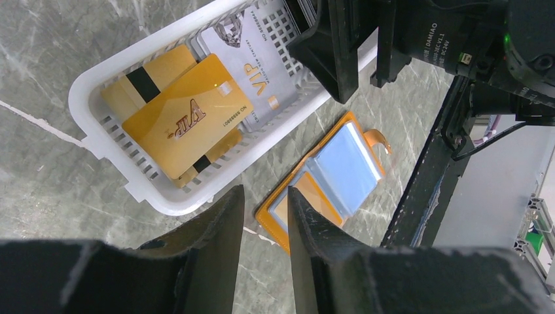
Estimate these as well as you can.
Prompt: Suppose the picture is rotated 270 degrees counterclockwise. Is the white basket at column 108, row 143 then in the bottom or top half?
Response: Top.

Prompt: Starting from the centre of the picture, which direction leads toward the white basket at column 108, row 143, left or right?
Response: Left.

